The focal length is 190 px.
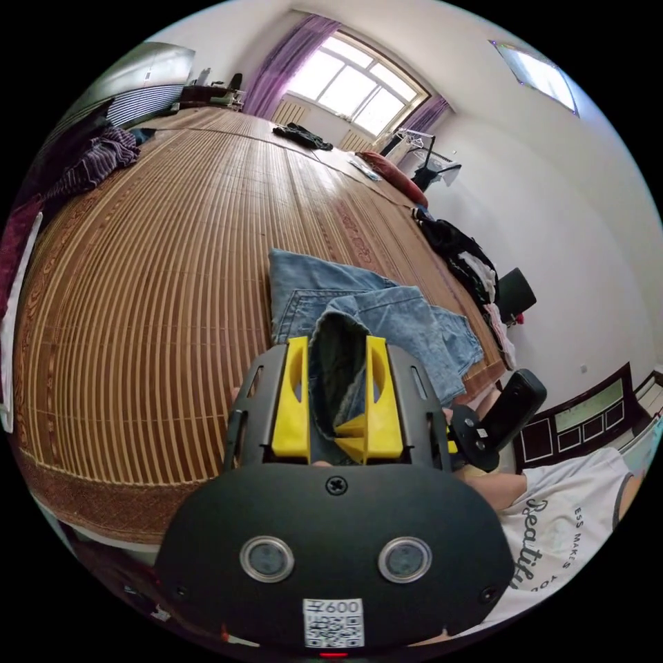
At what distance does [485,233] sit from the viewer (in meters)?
2.197

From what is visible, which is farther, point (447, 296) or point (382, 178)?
point (382, 178)

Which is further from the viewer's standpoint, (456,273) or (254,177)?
(456,273)

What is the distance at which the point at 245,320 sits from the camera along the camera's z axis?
23.8cm

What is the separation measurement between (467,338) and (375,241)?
492 millimetres

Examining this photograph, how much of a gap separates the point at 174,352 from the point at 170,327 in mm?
32

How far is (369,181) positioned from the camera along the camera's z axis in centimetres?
99.7

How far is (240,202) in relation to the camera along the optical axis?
0.331 m

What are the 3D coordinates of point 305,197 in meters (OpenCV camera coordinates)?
(-0.088, -0.420, 0.487)

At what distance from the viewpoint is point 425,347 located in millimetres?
372

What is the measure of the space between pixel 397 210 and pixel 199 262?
1137 millimetres

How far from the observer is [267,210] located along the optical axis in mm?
367

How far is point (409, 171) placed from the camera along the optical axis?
2.422 metres

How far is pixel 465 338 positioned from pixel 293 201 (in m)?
0.728

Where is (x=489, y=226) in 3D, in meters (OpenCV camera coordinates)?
(2.382, -1.729, 2.123)

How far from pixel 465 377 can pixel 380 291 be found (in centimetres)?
42.6

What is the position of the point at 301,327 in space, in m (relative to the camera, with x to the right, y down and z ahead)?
(-0.043, -0.015, 0.245)

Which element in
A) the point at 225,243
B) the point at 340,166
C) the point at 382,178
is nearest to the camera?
the point at 225,243

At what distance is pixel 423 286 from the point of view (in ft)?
2.078

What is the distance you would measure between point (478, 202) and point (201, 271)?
3774 millimetres

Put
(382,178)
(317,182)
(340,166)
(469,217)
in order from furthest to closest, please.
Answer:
(469,217) → (382,178) → (340,166) → (317,182)

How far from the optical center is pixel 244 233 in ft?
0.989

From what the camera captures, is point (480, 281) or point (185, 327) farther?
point (480, 281)
